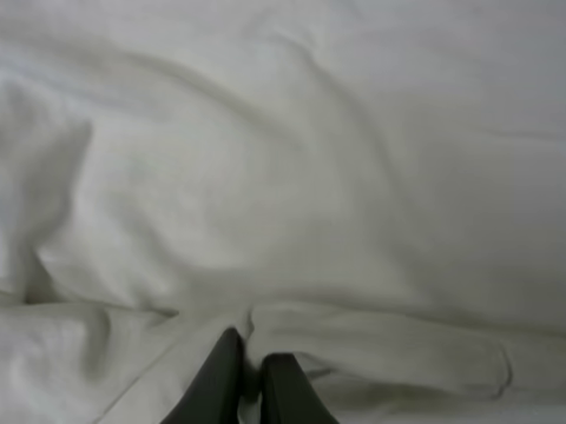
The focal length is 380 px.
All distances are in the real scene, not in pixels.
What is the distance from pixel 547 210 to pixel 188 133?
12.5 centimetres

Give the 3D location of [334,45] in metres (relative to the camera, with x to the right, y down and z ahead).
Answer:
(0.017, -0.057, 0.132)

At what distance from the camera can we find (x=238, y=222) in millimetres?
133

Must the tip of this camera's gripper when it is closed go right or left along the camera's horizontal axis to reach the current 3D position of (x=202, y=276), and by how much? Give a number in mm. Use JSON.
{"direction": "left", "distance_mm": 20}

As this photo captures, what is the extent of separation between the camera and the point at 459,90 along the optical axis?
132 mm

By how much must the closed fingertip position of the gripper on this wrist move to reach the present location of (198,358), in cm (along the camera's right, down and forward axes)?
(-2.1, 1.7, 3.5)

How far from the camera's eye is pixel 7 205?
128 mm

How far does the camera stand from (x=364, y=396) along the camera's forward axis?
0.13 metres

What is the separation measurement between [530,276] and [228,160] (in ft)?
0.36

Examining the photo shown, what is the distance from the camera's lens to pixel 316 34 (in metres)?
0.13

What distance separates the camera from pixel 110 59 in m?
0.13

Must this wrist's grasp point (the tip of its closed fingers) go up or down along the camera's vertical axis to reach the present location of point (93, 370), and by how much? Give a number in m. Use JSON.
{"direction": "down", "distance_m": 0.021}

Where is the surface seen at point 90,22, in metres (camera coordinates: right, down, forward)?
(-0.069, -0.068, 0.132)

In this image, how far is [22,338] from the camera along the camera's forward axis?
12.8 cm

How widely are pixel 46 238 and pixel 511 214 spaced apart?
0.533ft

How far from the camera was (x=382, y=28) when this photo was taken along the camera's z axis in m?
0.13

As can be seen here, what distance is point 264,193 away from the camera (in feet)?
0.44

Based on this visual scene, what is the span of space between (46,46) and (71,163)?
43 millimetres

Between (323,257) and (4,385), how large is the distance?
122 millimetres

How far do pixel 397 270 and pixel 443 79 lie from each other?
0.07 m

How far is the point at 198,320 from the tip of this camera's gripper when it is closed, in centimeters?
4.3

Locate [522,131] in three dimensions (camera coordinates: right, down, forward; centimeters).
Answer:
(7.9, -2.7, 13.2)
